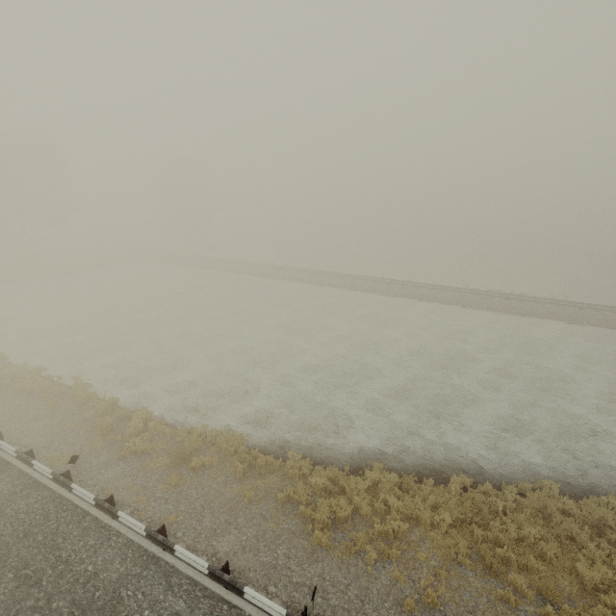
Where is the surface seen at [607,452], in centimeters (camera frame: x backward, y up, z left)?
(-1253, -589, -1220)

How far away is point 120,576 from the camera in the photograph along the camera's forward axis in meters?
7.46

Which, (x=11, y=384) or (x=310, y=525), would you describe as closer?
(x=310, y=525)

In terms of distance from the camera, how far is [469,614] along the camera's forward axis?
7.11 meters

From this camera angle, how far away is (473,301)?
3022 centimetres

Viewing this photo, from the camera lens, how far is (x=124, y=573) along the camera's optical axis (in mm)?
7531

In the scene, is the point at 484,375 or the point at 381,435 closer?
the point at 381,435

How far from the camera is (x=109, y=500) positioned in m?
8.60

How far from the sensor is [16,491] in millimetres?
9555

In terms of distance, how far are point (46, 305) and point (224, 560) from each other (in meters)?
30.6

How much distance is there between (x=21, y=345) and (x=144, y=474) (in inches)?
684

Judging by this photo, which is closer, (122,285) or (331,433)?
(331,433)

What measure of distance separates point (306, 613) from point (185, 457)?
21.7 ft

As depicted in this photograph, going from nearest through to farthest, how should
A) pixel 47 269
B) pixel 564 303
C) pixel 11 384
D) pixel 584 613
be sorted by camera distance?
pixel 584 613
pixel 11 384
pixel 564 303
pixel 47 269

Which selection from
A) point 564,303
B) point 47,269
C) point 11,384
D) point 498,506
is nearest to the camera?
point 498,506

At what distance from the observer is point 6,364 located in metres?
16.6

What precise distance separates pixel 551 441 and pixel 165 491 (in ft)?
50.2

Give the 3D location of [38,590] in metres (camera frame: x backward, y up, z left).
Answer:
(-7.11, -6.52, 6.21)

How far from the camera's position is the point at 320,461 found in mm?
11531

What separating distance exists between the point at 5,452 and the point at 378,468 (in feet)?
44.0

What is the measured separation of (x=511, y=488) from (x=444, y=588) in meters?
4.50
